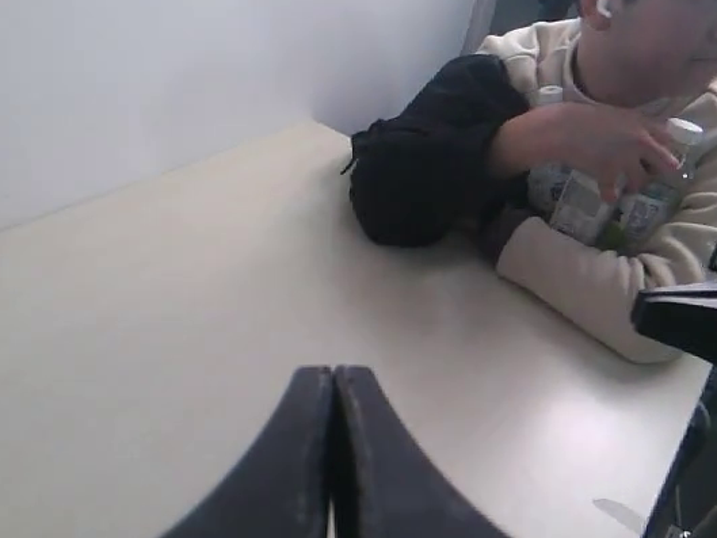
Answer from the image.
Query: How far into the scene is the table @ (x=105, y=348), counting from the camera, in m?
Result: 0.637 metres
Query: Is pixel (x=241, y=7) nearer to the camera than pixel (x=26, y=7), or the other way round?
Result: pixel (x=26, y=7)
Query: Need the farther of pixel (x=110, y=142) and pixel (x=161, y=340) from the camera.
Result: pixel (x=110, y=142)
